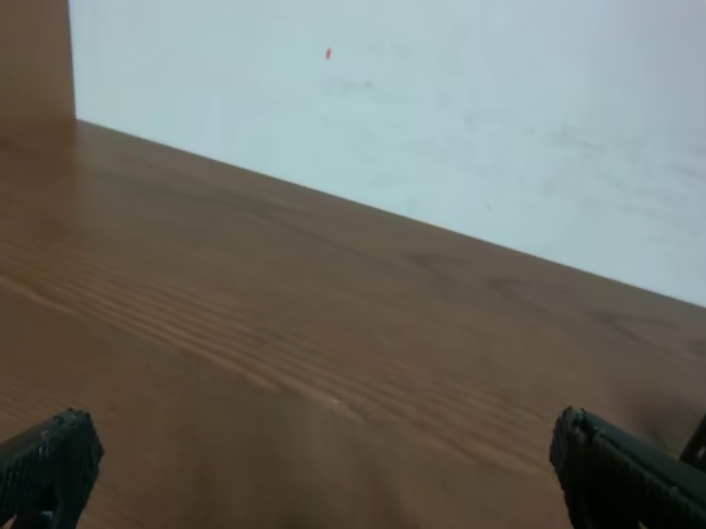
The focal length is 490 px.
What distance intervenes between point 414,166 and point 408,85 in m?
0.094

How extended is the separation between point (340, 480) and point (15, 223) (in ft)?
1.203

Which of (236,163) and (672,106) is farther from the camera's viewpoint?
(236,163)

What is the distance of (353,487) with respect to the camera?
282 millimetres

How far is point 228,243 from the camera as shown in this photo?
478mm

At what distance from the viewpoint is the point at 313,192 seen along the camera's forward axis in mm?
630

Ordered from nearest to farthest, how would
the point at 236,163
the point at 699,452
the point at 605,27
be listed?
the point at 699,452 < the point at 605,27 < the point at 236,163

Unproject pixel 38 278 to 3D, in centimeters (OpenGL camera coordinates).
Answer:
(-24.8, -1.1, -36.9)

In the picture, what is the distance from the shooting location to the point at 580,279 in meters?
0.585

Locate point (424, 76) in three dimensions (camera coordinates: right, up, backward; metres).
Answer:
(0.078, 0.208, -0.546)

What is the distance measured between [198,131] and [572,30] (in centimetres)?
44.9

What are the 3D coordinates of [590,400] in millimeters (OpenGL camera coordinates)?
(189, -109, -402)

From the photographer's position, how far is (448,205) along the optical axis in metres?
0.607

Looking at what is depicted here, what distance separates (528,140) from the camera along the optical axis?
1.813ft

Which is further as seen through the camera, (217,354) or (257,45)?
(257,45)

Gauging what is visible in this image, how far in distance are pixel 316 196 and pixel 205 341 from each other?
30.6cm

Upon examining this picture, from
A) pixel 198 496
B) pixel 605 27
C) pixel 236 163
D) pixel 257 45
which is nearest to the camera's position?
pixel 198 496

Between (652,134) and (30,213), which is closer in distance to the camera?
(30,213)

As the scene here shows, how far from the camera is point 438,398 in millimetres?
361

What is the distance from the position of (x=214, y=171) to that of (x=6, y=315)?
0.337 metres

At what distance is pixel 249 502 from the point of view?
0.846 ft

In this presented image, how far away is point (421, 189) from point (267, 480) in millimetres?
416

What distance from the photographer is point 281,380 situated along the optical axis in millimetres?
339
